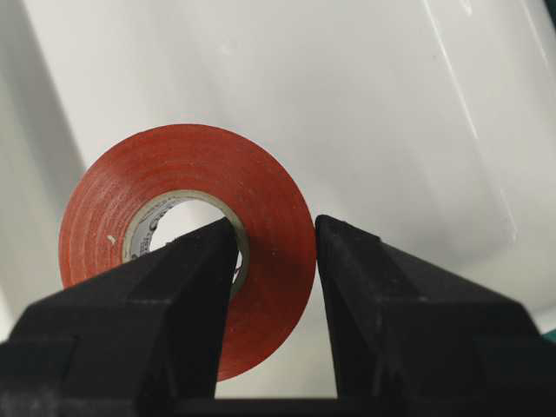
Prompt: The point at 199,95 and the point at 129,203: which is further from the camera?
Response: the point at 199,95

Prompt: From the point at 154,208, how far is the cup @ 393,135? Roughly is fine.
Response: not found

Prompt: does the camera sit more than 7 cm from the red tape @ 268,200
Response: yep

